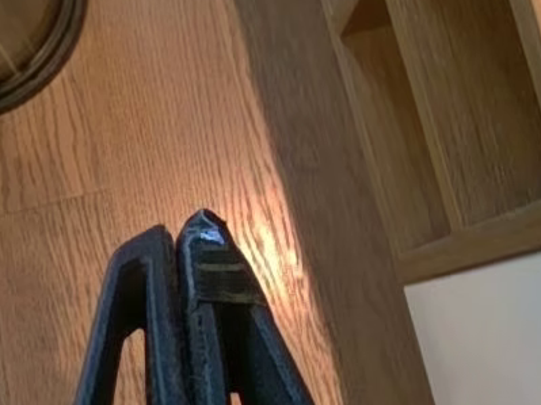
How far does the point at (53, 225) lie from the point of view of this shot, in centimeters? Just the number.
72.4

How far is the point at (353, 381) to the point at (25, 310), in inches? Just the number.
11.0

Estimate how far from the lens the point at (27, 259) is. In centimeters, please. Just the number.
71.7

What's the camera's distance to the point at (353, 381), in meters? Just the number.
0.733

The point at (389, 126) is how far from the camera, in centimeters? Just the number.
63.3

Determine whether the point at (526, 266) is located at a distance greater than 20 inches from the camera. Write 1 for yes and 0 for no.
0

